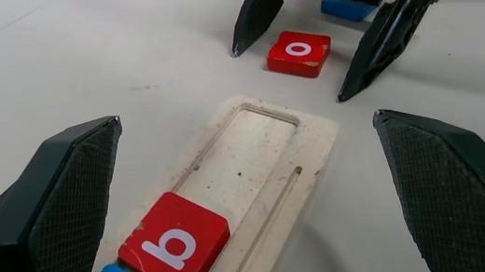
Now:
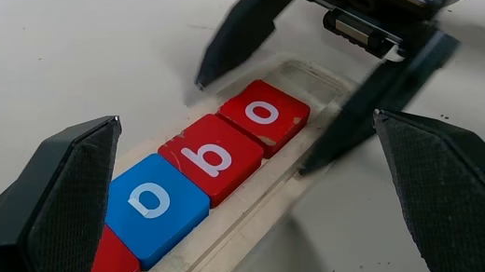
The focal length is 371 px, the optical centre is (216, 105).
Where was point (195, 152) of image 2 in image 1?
[151, 252]
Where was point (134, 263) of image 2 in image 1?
out of view
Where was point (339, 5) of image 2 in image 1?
moved
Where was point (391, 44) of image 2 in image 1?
moved
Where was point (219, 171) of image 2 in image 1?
[180, 270]
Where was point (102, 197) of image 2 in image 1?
on the gripper
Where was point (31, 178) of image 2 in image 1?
on the gripper
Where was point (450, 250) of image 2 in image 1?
on the gripper
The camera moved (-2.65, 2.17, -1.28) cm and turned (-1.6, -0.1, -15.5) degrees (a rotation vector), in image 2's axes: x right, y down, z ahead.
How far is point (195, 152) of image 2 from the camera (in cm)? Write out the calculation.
Match in image 1: (151, 252)
Lens distortion: small
Without the rotation = (151, 252) rotated by (1.6, 0.1, 15.5) degrees = (117, 218)
Disparity in x = 117 − 195 = -78 px
Pixels from centre = 117 − 216 = -99 px
Depth = (focal length × move right − pixels from centre × move ahead) ÷ disparity = (371 × (-2.65) − (-99) × (-1.28)) ÷ (-78) = (-983.15 − 126.72) ÷ (-78) = -1109.87 ÷ (-78) = 14.2 cm
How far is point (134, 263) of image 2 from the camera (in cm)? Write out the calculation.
Match in image 1: out of view, so can't triangulate
Depth by eye ≈ 10.9 cm
